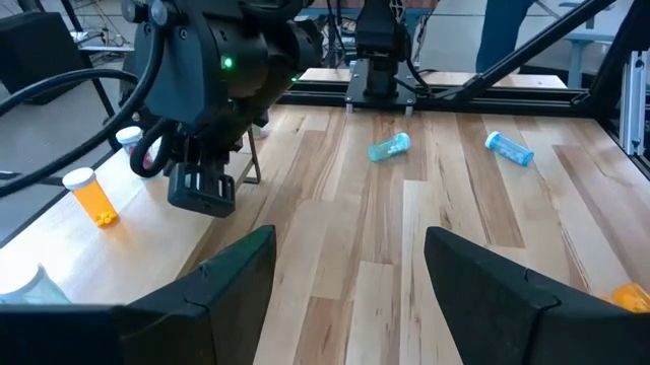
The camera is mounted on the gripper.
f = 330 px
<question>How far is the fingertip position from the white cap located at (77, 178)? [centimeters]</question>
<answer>32.2 cm</answer>
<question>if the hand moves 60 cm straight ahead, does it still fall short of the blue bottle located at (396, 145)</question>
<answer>no</answer>
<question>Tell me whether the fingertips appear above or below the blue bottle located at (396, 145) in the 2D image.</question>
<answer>below</answer>
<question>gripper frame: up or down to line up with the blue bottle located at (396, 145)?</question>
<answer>down</answer>
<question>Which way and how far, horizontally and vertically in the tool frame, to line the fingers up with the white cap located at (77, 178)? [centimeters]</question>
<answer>left 25.0 cm / down 4.6 cm</answer>
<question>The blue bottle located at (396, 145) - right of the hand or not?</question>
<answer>yes</answer>
